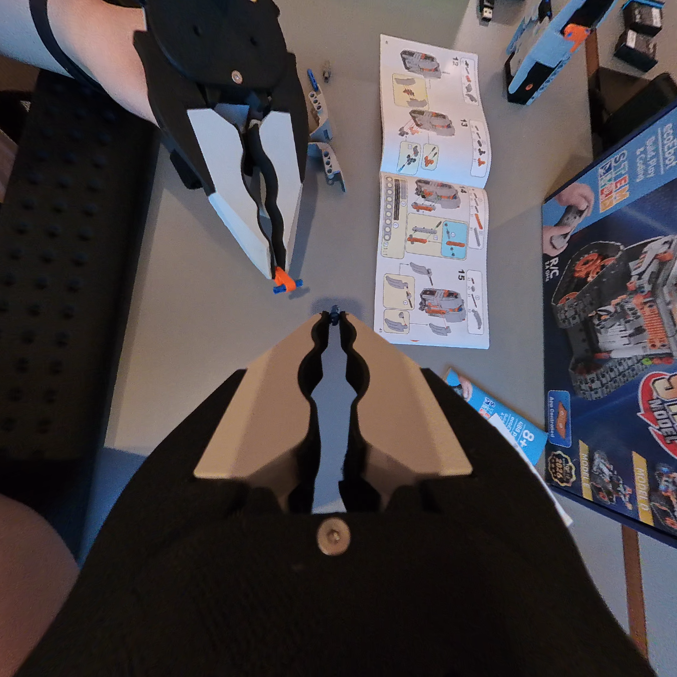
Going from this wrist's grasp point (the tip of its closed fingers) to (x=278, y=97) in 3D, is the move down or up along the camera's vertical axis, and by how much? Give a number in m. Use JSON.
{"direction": "up", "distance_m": 0.138}

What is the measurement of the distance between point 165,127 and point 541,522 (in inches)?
8.62

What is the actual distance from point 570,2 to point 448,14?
0.156 metres

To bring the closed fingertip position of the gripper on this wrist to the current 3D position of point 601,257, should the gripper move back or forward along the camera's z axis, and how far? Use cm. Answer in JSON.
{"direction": "forward", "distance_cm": 10.5}

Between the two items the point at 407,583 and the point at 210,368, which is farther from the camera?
the point at 210,368

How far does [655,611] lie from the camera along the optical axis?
28.9 centimetres

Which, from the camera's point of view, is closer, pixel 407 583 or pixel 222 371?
pixel 407 583

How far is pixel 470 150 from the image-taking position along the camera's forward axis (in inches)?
12.30

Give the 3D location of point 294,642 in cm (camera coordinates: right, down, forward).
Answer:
(-0.6, 4.2, 3.9)

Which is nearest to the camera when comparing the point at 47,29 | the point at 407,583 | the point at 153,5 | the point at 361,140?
the point at 407,583

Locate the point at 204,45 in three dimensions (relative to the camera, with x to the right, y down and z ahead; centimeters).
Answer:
(-7.0, -15.3, 14.8)

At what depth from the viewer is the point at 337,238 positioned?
0.957ft

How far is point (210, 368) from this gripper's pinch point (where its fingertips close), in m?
0.157

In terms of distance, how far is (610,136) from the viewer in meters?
0.374

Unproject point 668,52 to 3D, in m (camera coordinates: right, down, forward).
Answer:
(0.479, -0.416, 0.413)

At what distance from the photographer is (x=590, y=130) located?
14.52 inches

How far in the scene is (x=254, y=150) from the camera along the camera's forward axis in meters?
0.184

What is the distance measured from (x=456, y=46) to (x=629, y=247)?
325 millimetres

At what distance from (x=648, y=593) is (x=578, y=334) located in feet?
0.917

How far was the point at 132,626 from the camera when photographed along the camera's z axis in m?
0.041

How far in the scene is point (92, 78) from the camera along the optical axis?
0.221 meters

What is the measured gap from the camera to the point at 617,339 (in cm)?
23.5

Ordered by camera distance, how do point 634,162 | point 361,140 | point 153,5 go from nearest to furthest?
point 153,5
point 634,162
point 361,140

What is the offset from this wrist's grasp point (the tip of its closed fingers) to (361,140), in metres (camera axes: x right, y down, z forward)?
(0.027, -0.204, 0.159)

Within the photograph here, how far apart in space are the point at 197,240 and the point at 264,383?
0.774ft

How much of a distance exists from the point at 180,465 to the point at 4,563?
20.3 centimetres

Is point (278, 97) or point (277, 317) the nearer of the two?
point (278, 97)
